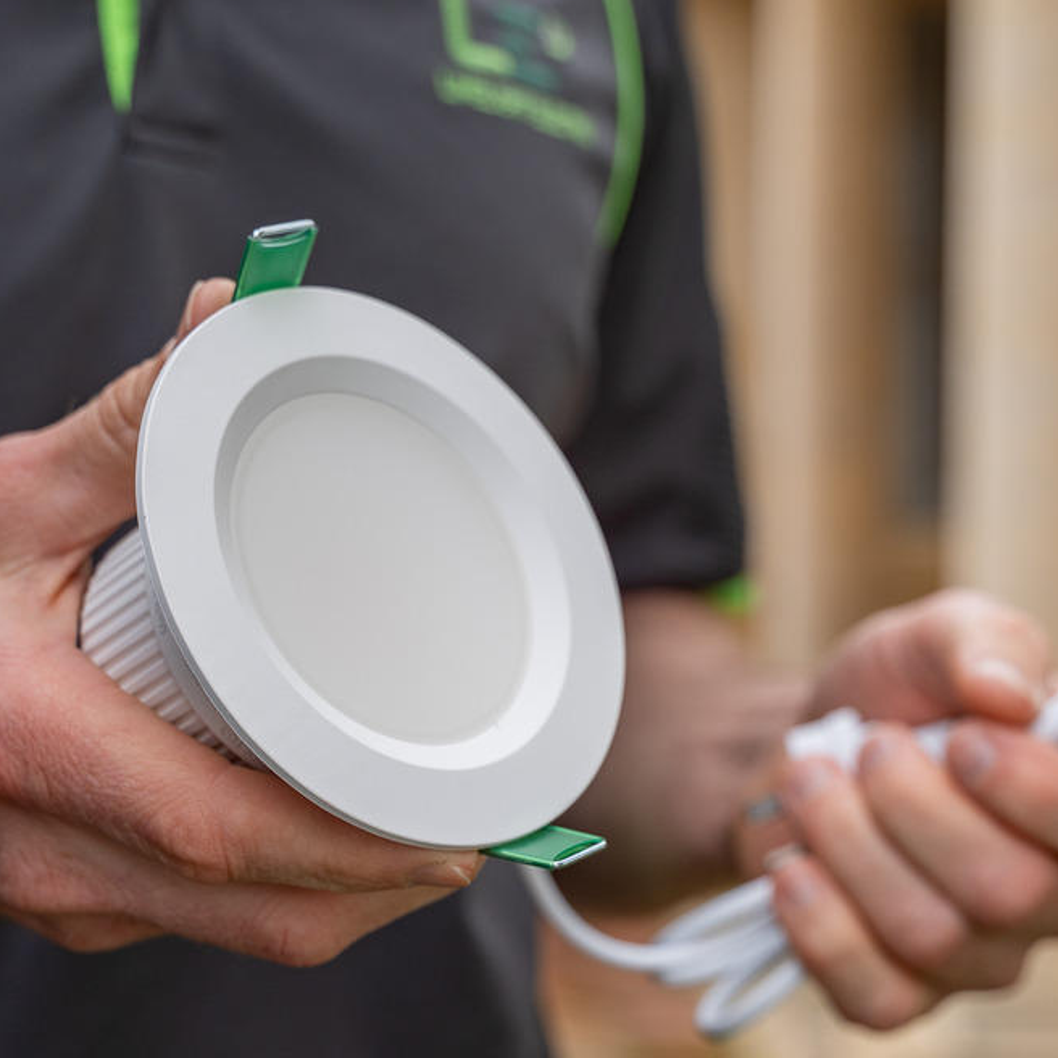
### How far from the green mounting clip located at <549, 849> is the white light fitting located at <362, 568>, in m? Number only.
0.059

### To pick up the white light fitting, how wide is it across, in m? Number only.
0.110

